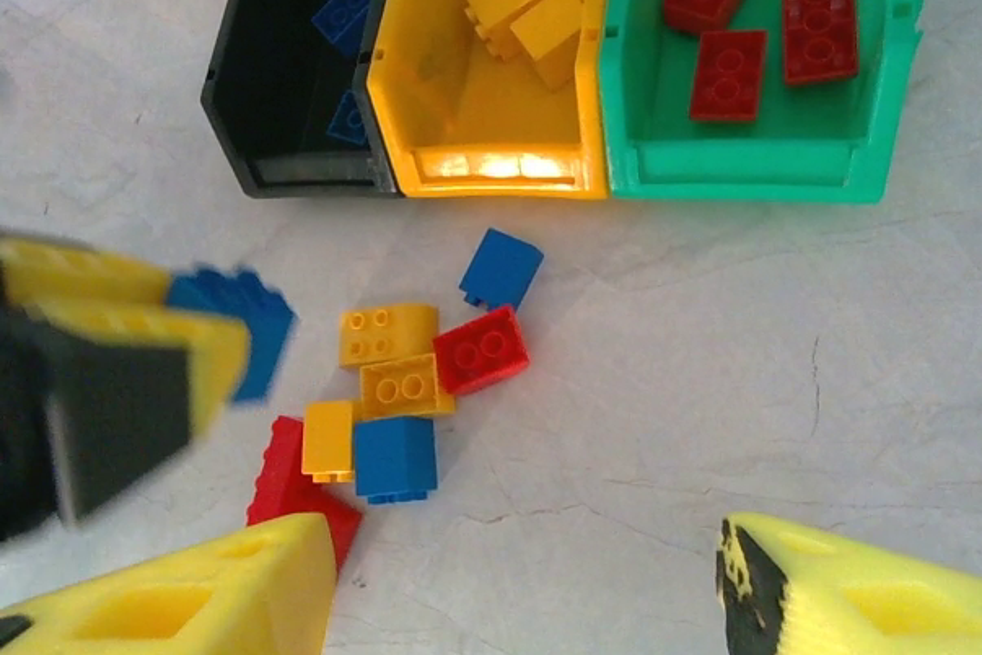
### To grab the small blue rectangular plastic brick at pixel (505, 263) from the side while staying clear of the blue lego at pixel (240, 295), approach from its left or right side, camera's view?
Right

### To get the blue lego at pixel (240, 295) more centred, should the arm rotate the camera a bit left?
Yes

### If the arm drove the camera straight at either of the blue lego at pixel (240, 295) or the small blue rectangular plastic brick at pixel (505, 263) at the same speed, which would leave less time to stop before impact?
The blue lego

